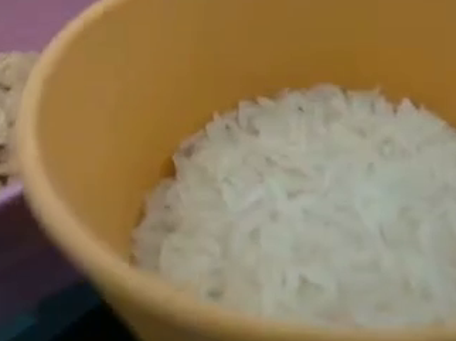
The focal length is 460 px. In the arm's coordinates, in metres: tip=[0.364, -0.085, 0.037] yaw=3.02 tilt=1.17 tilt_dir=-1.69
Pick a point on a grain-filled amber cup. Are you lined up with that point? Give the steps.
Grain-filled amber cup: at (261, 21)
Where the gripper would land, going straight down: (328, 266)
Error right in the picture ≈ -0.015 m
Error up in the picture ≈ 0.022 m
Picture right, in the arm's axes = (cos(yaw), sin(yaw)) = (cos(3.02), sin(3.02)) = (-0.993, 0.121)
Picture up, in the arm's axes = (-sin(yaw), cos(yaw)) = (-0.121, -0.993)
Move = error right * picture right + error up * picture up = -0.015 * (-0.993, 0.121) + 0.022 * (-0.121, -0.993) = (0.012, -0.024) m
Target = tip + move = (0.364, -0.085) + (0.012, -0.024) = (0.376, -0.109) m
Length of the move = sqrt(0.012^2 + (-0.024)^2) = 0.027 m
Lined up (within 0.02 m)? 0.027 >= 0.02, so no
